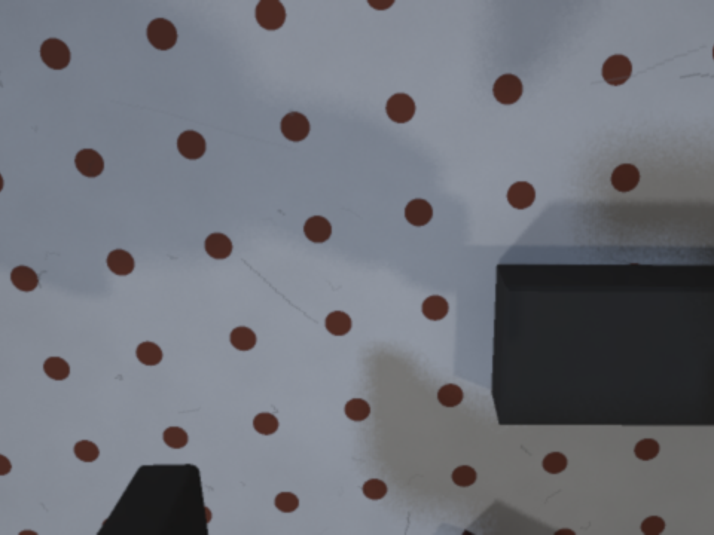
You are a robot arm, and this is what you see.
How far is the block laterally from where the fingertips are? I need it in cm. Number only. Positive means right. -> 5.0
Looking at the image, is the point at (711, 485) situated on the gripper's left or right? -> right
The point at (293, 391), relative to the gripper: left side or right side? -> left
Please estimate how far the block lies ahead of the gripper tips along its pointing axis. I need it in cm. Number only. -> 6.6
